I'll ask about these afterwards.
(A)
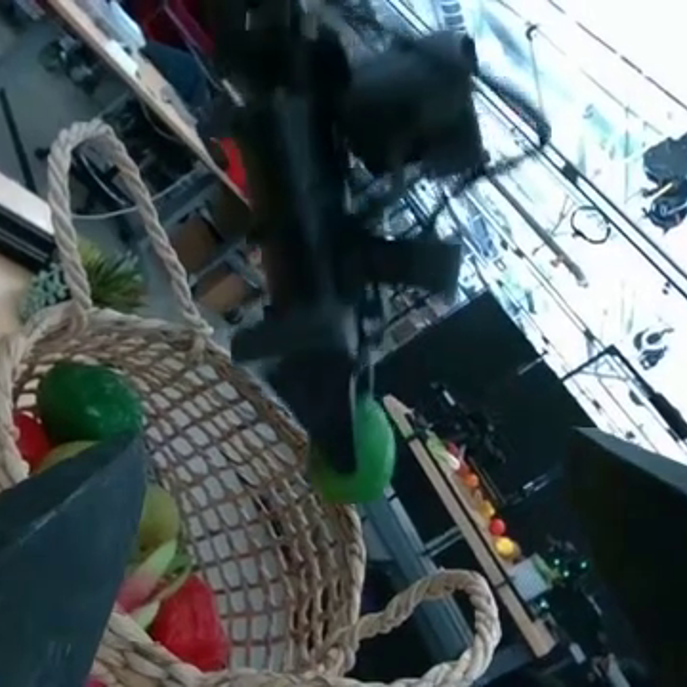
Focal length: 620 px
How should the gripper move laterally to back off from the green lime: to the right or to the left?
right
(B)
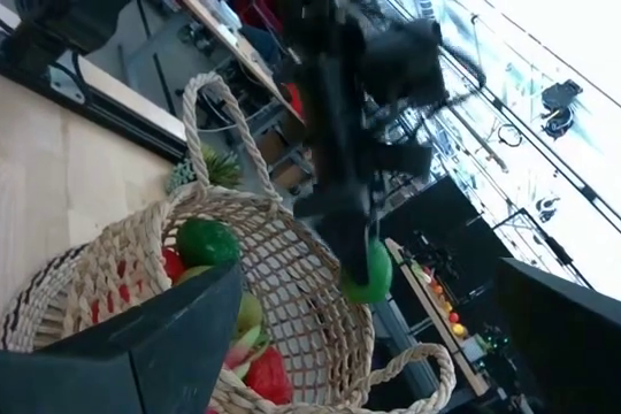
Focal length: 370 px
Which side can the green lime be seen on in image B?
left
